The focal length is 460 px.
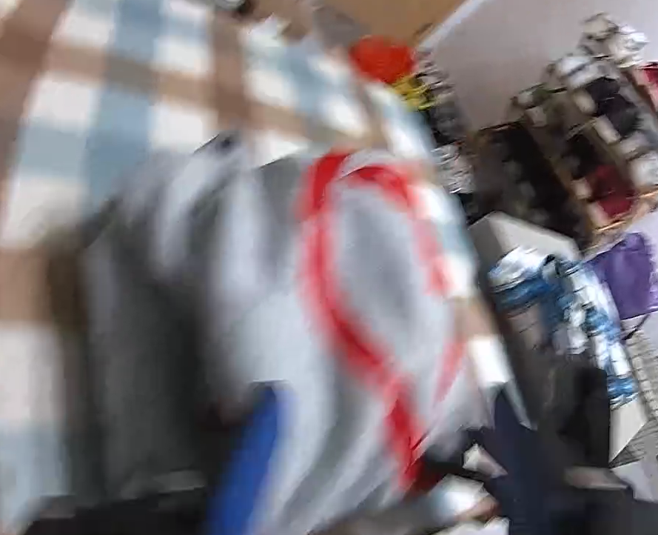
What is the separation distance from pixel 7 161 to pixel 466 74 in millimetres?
2138

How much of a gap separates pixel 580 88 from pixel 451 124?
0.628 meters

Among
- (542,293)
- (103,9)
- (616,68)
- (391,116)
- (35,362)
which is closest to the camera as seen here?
(35,362)

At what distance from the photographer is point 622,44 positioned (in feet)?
3.852

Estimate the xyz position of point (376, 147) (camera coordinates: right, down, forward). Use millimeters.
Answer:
(65, -171, 633)

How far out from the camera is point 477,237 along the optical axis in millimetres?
633

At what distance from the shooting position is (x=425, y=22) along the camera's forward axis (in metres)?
2.111

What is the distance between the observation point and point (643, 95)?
113.5 centimetres

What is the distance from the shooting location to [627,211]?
48.47 inches

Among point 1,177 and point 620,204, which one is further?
point 620,204

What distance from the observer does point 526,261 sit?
0.579 metres

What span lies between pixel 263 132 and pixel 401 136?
0.281 metres

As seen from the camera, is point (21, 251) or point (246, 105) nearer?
point (21, 251)

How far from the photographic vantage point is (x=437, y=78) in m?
2.010

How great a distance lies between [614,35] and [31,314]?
1.708m

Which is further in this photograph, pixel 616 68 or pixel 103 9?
pixel 616 68

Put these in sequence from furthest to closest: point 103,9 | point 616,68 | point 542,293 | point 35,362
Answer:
point 616,68, point 542,293, point 103,9, point 35,362

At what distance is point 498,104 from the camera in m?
1.858

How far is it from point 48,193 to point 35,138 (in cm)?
5.5

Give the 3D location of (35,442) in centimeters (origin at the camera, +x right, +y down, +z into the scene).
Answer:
(-16.7, 9.4, 20.4)

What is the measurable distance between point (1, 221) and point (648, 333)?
1.692 m

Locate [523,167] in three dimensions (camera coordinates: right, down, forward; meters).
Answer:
(0.710, -0.376, 1.552)

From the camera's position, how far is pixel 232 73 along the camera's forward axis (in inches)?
20.37
